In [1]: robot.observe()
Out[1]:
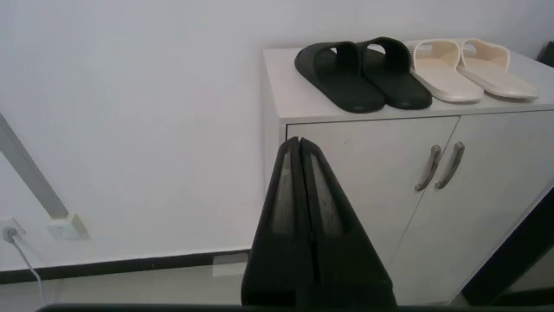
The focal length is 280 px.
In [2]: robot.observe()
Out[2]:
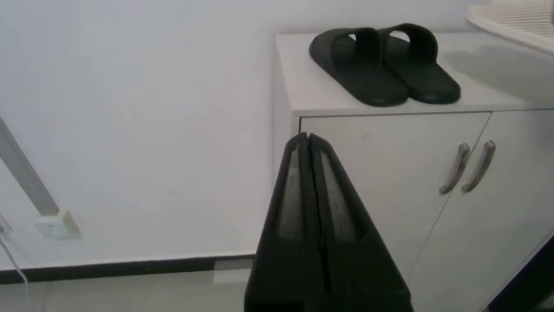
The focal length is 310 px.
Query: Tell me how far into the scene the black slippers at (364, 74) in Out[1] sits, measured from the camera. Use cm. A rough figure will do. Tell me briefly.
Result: Estimated at 37cm.
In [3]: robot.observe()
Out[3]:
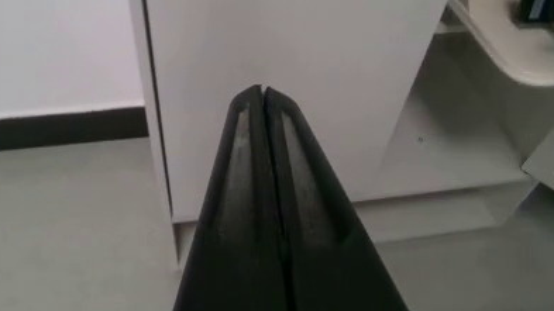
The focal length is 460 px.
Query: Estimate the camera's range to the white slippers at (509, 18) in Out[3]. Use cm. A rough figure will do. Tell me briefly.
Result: 37cm or so.
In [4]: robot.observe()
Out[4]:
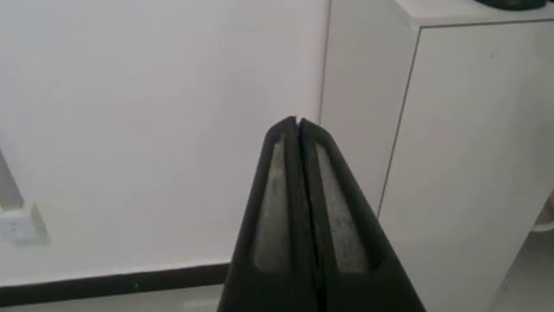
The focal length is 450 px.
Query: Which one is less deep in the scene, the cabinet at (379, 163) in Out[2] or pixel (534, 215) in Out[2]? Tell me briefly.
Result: Closer: the cabinet at (379, 163) in Out[2]
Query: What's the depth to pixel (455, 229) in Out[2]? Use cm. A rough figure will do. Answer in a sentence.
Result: It's roughly 46cm from the lens.
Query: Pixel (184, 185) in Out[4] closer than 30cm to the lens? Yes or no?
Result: no
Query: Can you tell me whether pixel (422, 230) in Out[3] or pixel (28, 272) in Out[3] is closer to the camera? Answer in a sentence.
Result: It's pixel (28, 272) in Out[3].
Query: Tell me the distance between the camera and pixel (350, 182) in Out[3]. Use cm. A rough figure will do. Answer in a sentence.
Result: The camera is 46cm from pixel (350, 182) in Out[3].
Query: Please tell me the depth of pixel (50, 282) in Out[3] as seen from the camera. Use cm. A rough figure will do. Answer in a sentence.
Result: The depth is 51cm.
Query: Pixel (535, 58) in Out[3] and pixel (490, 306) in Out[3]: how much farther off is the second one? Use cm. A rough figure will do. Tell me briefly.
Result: Estimated 23cm.
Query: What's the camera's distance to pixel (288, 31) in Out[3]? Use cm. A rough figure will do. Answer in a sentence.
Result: I'd estimate 30cm.
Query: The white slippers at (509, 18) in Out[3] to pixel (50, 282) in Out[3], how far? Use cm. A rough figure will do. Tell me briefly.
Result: Roughly 53cm.
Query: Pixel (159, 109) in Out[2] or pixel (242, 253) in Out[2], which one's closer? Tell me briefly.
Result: Closer: pixel (159, 109) in Out[2]
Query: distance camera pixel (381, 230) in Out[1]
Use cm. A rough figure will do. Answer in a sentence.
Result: Pixel (381, 230) in Out[1] sits about 46cm away.
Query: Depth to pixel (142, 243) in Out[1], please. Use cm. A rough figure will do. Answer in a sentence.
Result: It's about 75cm away.
